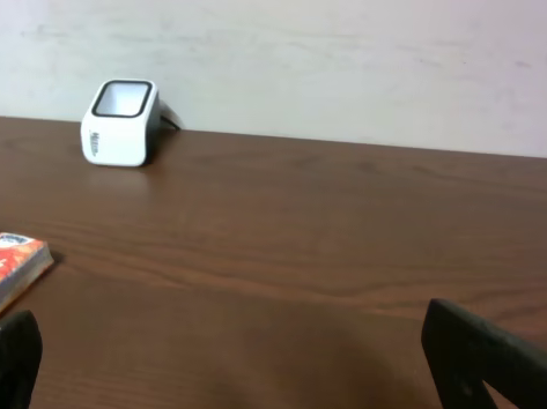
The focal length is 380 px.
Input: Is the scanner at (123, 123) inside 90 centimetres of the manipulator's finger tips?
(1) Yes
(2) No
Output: 1
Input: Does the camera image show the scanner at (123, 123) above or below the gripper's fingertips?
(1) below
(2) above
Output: 2
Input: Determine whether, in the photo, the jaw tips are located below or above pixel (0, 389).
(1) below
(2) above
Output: 2
